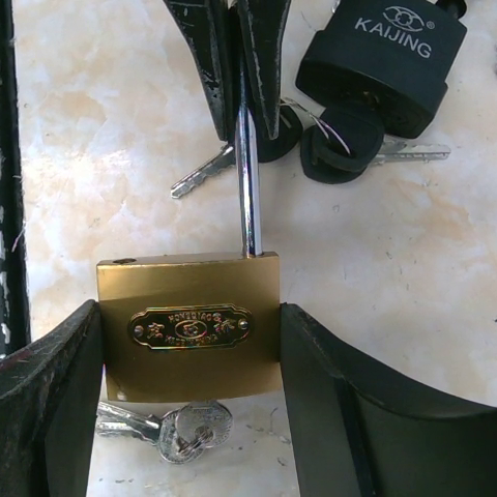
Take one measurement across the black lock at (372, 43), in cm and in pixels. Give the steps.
True span ≈ 5.0 cm
Opposite edges: (329, 23), (445, 77)
Span in the image = √((445 − 329)² + (77 − 23)²) = 128 px
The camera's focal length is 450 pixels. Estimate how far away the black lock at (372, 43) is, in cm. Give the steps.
Depth = focal length × true span / span in the image = 450 × 5.0 / 128 = 17.6 cm
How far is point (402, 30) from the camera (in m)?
0.175
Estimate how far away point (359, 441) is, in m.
0.071
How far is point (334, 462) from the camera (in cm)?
8.4
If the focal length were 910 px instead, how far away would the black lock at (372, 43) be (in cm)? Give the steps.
Depth = focal length × true span / span in the image = 910 × 5.0 / 128 = 35.5 cm
